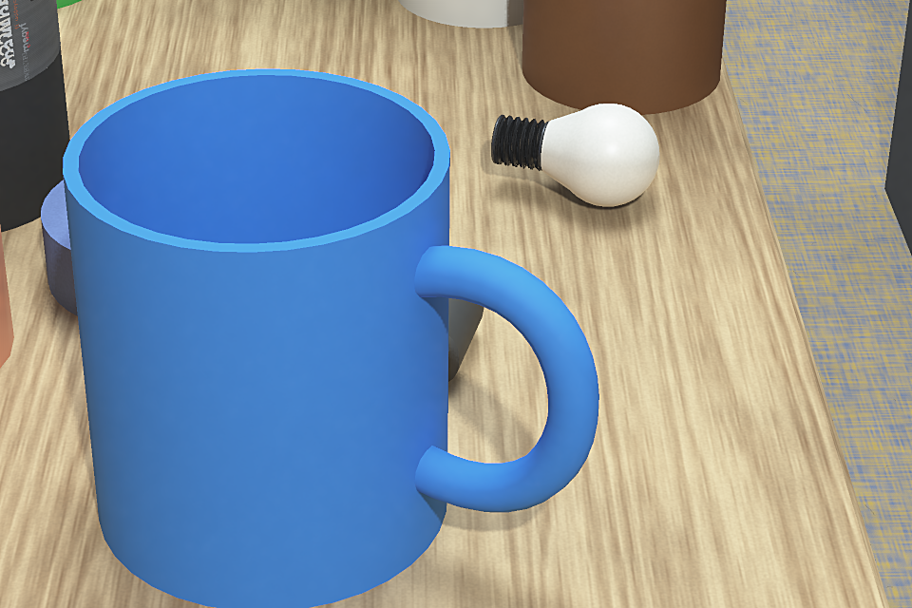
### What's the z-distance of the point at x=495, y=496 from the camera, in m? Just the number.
0.420

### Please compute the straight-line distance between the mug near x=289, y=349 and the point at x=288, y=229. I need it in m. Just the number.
0.073

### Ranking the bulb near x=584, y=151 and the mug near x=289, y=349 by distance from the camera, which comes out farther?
bulb

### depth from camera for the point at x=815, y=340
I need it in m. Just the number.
1.696

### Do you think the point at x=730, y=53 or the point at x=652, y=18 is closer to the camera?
point at x=652, y=18

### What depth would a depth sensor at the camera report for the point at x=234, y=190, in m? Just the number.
0.455

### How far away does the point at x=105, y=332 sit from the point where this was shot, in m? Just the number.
0.405

